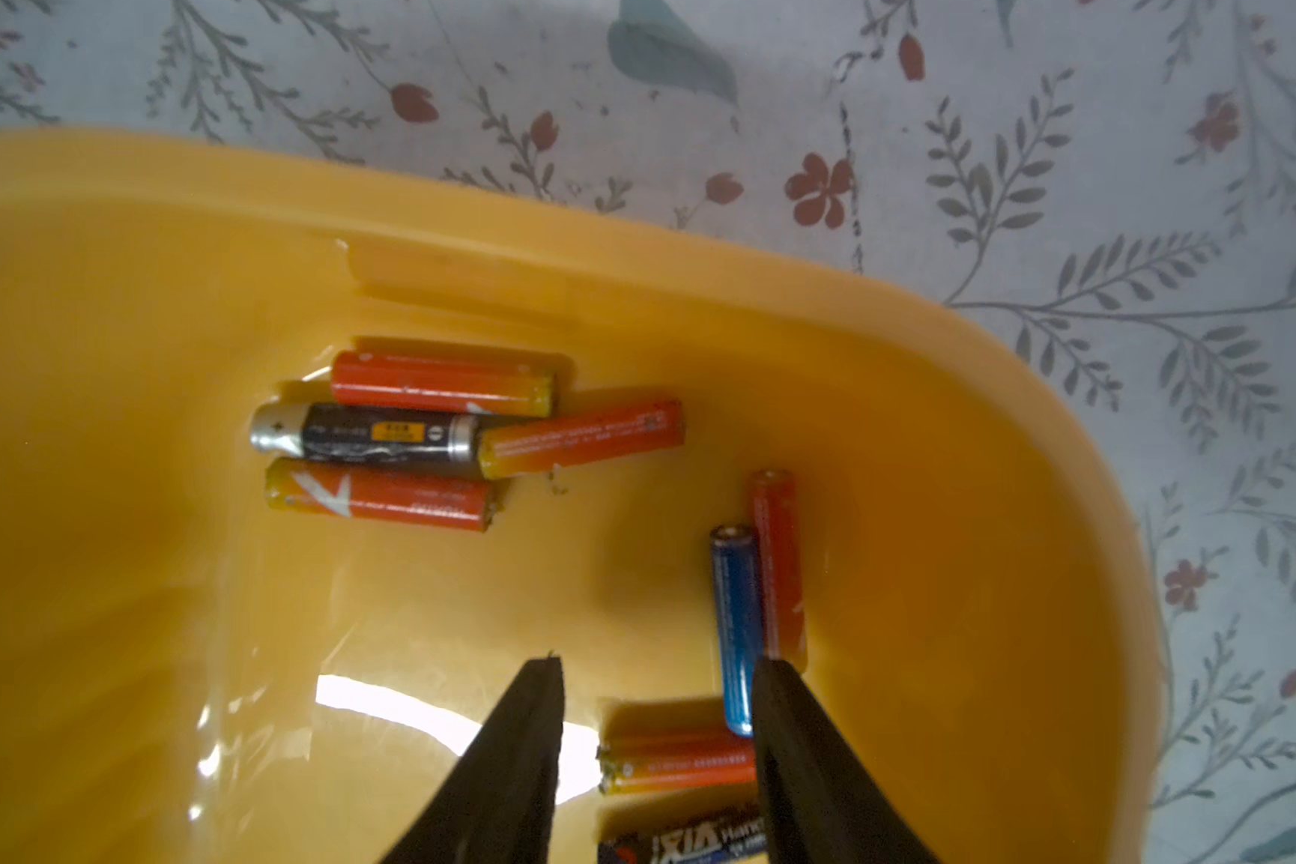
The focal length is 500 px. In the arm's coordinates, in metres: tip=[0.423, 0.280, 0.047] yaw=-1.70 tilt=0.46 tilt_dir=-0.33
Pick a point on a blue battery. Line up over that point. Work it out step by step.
Blue battery: pixel (735, 626)
Where the gripper would land: (648, 631)
Error right in the image ≈ 0.019 m
Error up in the image ≈ 0.003 m
Image right, in the arm's axes = (cos(yaw), sin(yaw)) = (cos(-1.70), sin(-1.70)) = (-0.129, -0.992)
Image up, in the arm's axes = (-sin(yaw), cos(yaw)) = (0.992, -0.129)
Move = error right * image right + error up * image up = 0.019 * (-0.129, -0.992) + 0.003 * (0.992, -0.129) = (0.001, -0.019) m
Goal = tip + move = (0.423, 0.280) + (0.001, -0.019) = (0.424, 0.261) m
Length of the move = sqrt(0.001^2 + (-0.019)^2) = 0.019 m
Lined up before the move (within 0.02 m)? 0.019 < 0.02, so yes
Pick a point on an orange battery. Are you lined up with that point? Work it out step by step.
Orange battery: pixel (674, 763)
Where the gripper would land: (648, 631)
Error right in the image ≈ 0.006 m
Error up in the image ≈ -0.026 m
Image right, in the arm's axes = (cos(yaw), sin(yaw)) = (cos(-1.70), sin(-1.70)) = (-0.129, -0.992)
Image up, in the arm's axes = (-sin(yaw), cos(yaw)) = (0.992, -0.129)
Move = error right * image right + error up * image up = 0.006 * (-0.129, -0.992) + (-0.026) * (0.992, -0.129) = (-0.027, -0.003) m
Goal = tip + move = (0.423, 0.280) + (-0.027, -0.003) = (0.396, 0.277) m
Length of the move = sqrt((-0.027)^2 + (-0.003)^2) = 0.027 m
Lined up (within 0.02 m)? 0.027 >= 0.02, so no
